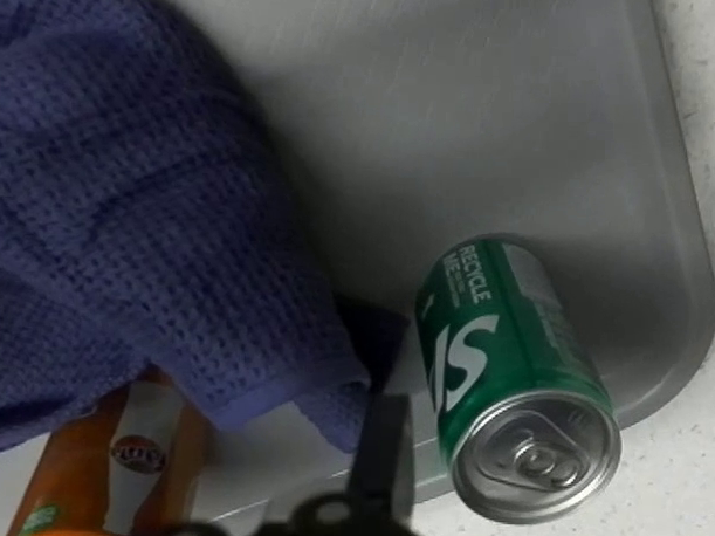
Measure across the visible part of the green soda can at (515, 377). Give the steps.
True span ≈ 5.2 cm
Opposite edges: (433, 404), (585, 355)
Span in pixels = sqrt((585 - 433)^2 + (404 - 355)^2) = 160 px
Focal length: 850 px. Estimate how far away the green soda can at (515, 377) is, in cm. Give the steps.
Depth = focal length * true span / span in pixels = 850 * 5.2 / 160 = 27.6 cm
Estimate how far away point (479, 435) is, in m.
0.258
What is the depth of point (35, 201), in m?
0.239
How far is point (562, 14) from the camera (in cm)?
29.8
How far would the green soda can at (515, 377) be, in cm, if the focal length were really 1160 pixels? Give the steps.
Depth = focal length * true span / span in pixels = 1160 * 5.2 / 160 = 37.7 cm
